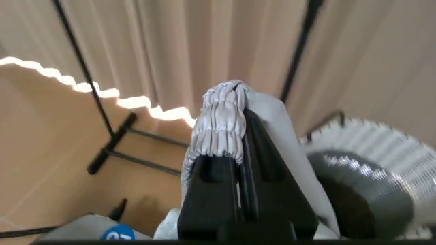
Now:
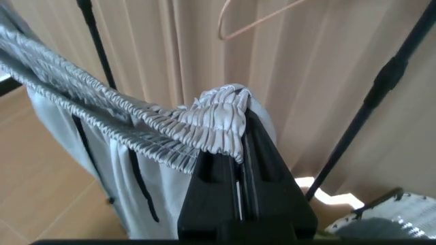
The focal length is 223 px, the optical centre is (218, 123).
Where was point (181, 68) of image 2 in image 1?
[146, 27]
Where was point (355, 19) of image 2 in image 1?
out of view
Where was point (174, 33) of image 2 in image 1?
out of view
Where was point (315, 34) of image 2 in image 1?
out of view
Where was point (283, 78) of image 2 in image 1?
[245, 29]
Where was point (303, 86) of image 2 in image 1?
[264, 36]
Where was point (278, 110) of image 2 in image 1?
[243, 64]
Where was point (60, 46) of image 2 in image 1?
[16, 13]
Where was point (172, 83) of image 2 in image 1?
[139, 45]
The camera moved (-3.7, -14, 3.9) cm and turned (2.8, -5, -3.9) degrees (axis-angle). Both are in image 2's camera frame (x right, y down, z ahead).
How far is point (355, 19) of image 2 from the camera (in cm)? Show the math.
Match in image 1: out of view, so can't triangulate
Depth ≈ 58.4 cm
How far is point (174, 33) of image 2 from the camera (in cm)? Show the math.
Match in image 1: out of view, so can't triangulate
Depth ≈ 80.3 cm
